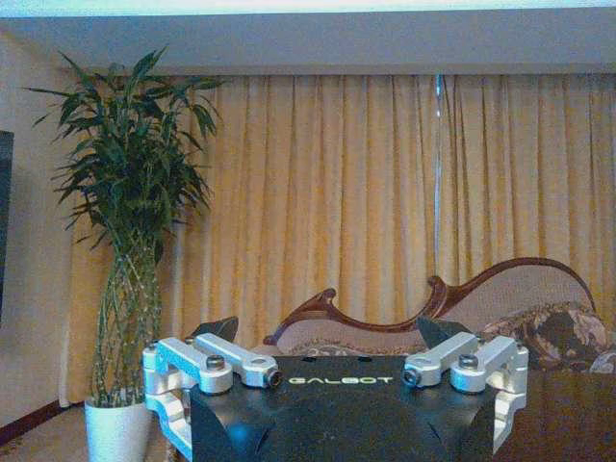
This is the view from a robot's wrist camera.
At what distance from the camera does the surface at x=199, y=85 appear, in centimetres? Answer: Roughly 209.6 cm from the viewpoint.
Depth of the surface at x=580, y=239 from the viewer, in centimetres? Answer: 249.0 cm.
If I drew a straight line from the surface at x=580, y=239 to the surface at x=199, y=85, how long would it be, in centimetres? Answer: The distance is about 259.5 cm.
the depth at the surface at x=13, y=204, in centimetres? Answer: It's roughly 216.2 cm from the lens.
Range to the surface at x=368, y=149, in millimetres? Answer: Close to 2588 mm.
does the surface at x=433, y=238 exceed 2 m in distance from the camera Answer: yes
